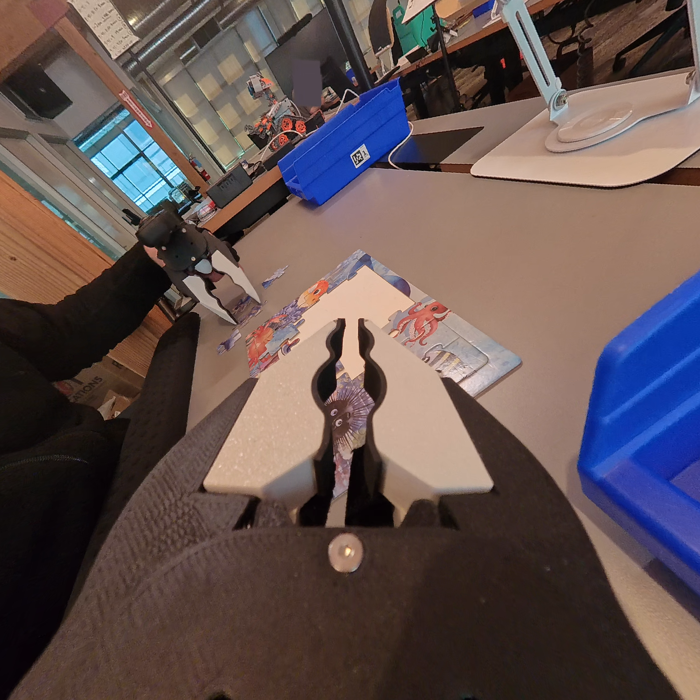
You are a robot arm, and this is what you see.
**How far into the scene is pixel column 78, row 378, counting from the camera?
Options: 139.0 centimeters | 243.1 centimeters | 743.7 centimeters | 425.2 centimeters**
243.1 centimeters

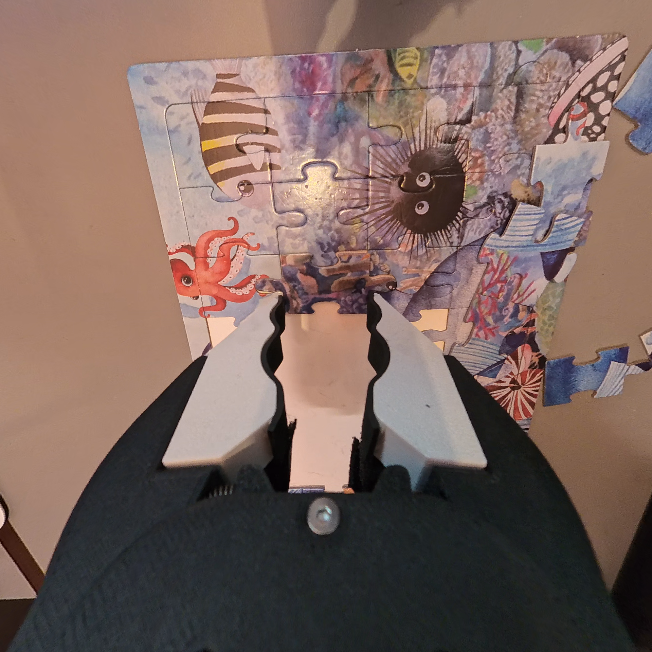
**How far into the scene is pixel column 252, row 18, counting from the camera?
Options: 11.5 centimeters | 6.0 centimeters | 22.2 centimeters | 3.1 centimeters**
11.5 centimeters

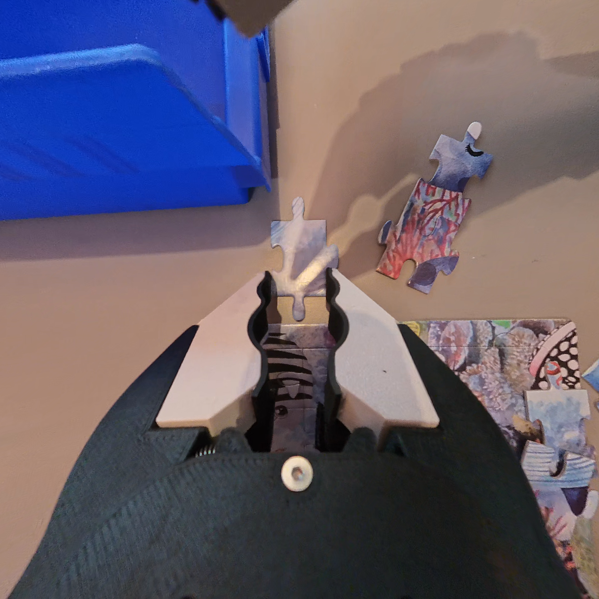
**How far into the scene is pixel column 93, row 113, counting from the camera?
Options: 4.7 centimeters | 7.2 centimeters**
7.2 centimeters

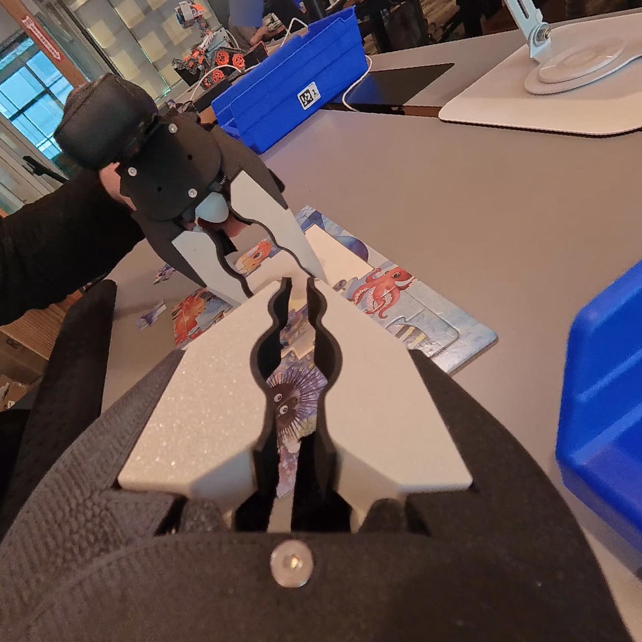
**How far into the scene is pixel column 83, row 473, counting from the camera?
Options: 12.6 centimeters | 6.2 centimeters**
6.2 centimeters

